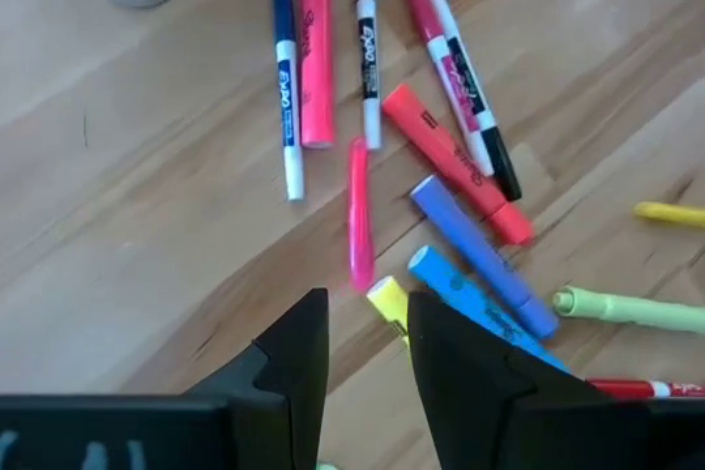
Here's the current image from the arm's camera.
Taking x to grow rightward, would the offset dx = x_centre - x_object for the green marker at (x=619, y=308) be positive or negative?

negative

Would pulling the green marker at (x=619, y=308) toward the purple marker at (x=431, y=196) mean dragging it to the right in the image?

no

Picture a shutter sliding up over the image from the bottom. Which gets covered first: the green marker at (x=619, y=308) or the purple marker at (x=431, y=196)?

the green marker

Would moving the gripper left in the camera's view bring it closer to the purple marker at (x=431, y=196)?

no

